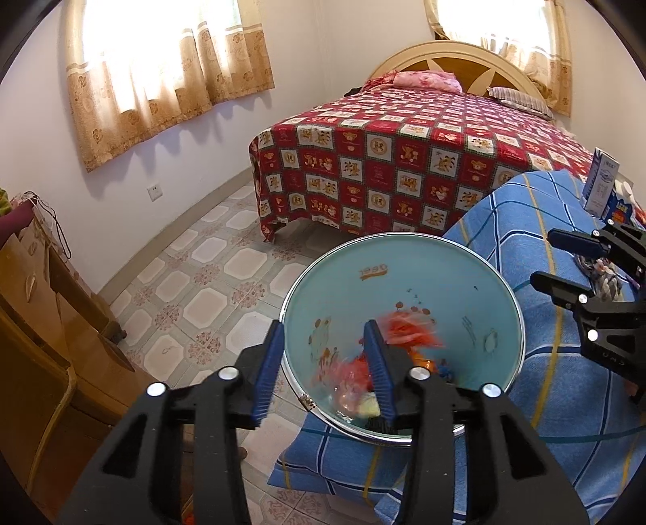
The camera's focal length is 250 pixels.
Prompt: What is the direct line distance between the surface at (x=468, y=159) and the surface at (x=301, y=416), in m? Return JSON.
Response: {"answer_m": 0.888}

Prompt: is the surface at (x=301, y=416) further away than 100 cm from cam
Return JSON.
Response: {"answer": false}

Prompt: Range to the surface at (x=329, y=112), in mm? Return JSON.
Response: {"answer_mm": 849}

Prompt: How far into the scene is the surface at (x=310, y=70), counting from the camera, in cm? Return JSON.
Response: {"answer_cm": 198.0}

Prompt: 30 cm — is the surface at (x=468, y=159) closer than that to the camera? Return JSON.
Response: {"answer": false}

